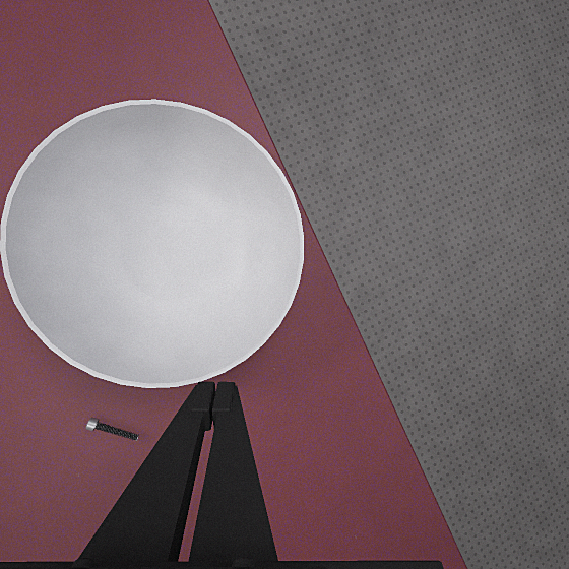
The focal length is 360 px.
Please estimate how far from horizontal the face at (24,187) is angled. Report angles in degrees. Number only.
71
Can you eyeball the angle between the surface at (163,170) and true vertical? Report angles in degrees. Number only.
49
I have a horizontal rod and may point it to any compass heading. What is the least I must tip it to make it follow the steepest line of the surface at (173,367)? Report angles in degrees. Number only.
63
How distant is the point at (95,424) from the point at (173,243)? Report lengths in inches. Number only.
6.0
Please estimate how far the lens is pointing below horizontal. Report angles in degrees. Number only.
78
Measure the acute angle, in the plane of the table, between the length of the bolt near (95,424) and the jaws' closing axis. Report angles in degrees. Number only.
21
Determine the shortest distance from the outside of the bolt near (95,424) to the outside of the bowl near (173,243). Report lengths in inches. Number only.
2.6
